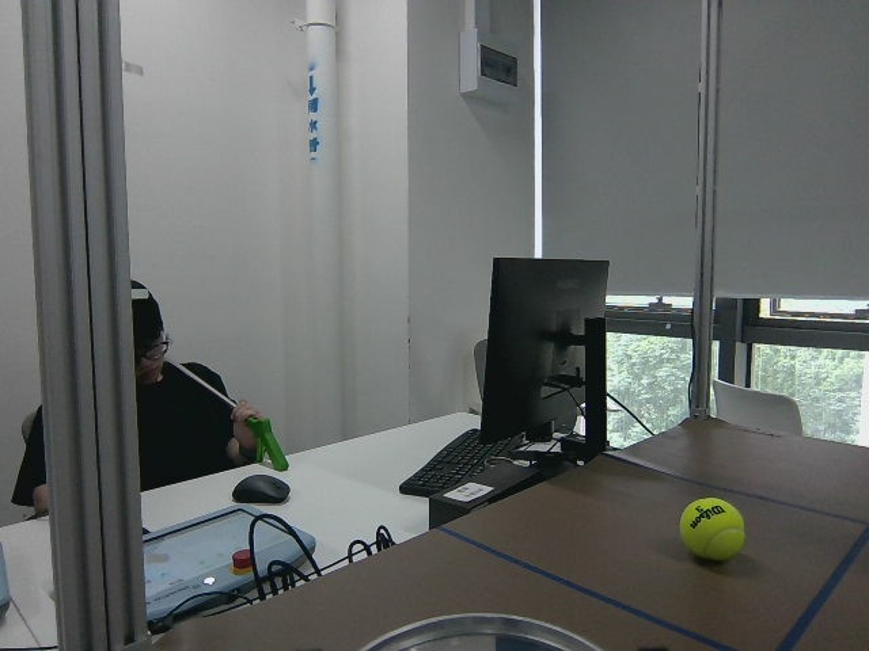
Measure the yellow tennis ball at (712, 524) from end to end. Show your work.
Actual span ≈ 6.6 cm
Endpoints: (712, 498), (712, 559)
Span in pixels = 559 − 498 = 61 px
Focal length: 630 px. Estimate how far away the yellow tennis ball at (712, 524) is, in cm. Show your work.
Depth = focal length × actual span ÷ span in pixels = 630 × 6.6 ÷ 61 = 68.2 cm
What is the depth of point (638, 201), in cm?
275.6
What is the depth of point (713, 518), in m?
0.699
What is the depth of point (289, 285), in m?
2.790
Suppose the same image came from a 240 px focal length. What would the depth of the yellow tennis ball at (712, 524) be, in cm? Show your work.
Depth = focal length × actual span ÷ span in pixels = 240 × 6.6 ÷ 61 = 26.0 cm
